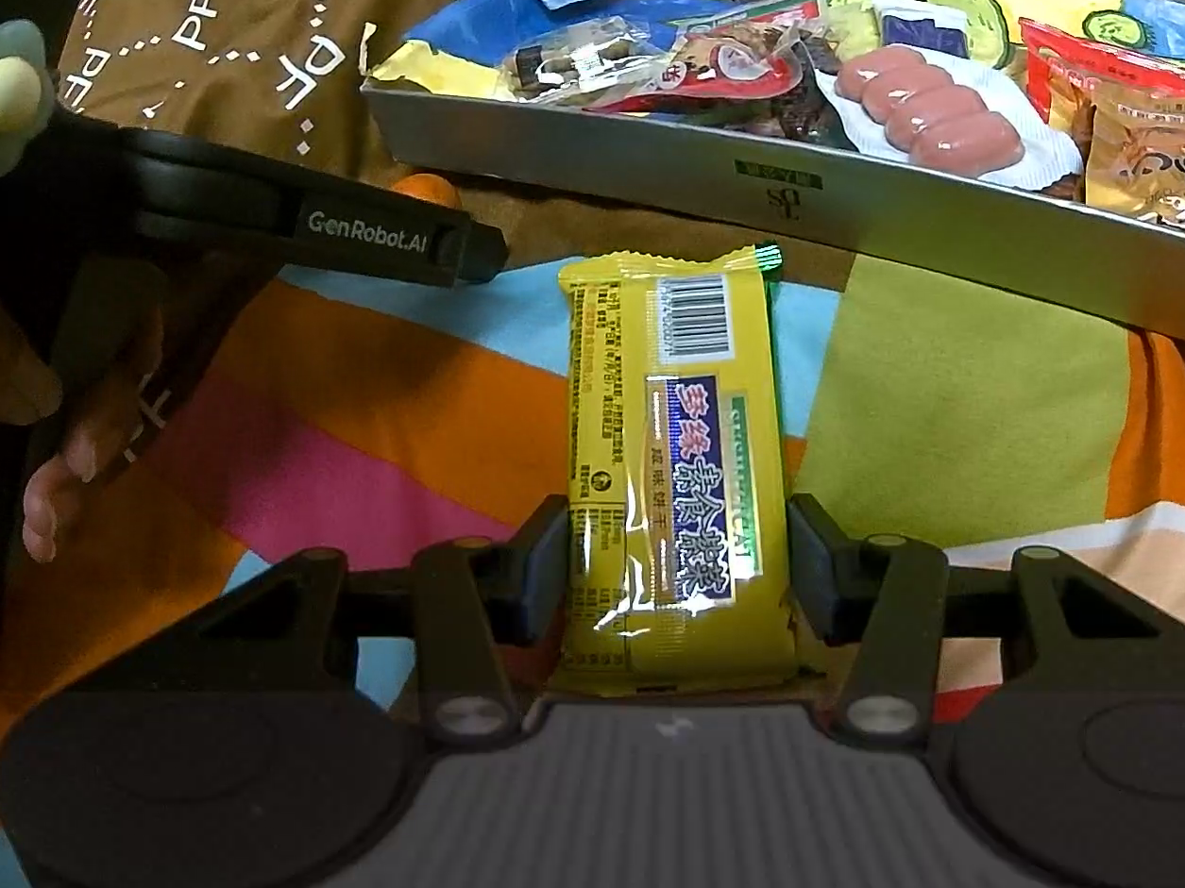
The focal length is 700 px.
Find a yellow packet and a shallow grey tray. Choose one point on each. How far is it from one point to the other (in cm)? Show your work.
Yellow packet: pixel (674, 464), depth: about 13.6 cm
Shallow grey tray: pixel (732, 183), depth: about 18.3 cm
Offset in the image plane: about 6.8 cm
Depth offset = 18.3 - 13.6 = 4.7 cm
Total distance = sqrt(offset in the image plane^2 + depth offset^2) = sqrt(6.8^2 + 4.7^2) = 8.3 cm
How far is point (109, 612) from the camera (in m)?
0.137
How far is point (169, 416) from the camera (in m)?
0.190
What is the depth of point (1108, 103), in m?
0.188
